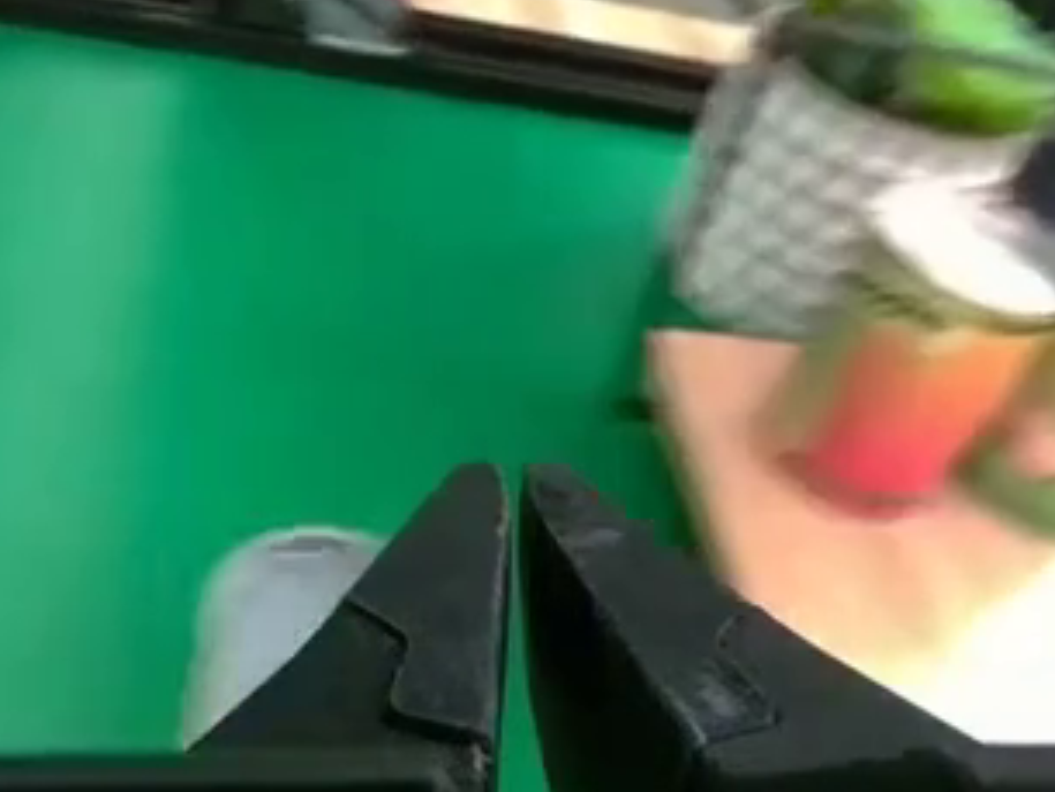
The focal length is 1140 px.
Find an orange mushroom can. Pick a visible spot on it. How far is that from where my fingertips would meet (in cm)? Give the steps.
Where the fingertips would meet: pixel (537, 534), depth ≈ 10.9 cm
Orange mushroom can: pixel (952, 309), depth ≈ 33.9 cm
Ahead = object depth − fingertip depth = 33.9 − 10.9 = 23.0 cm
Right of the fingertips ≈ 14.7 cm
Down from the fingertips ≈ -2.8 cm
Straight-line distance = √(ahead² + right² + down²) = √(23.0² + 14.7² + (-2.8)²) = 27.4 cm
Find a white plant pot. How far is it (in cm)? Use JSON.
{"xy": [797, 153], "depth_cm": 47.1}
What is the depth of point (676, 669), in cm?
6.8
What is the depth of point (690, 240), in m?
0.537
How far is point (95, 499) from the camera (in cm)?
37.7
